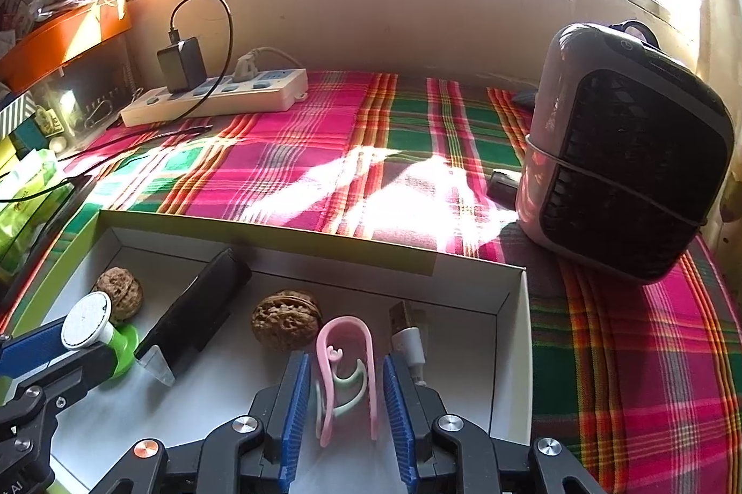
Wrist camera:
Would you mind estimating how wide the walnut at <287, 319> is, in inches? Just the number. 1
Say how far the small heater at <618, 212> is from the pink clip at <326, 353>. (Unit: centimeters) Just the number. 16
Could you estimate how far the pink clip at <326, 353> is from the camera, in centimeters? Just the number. 12
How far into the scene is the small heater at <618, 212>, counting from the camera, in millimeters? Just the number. 119
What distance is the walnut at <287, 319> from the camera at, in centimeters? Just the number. 13
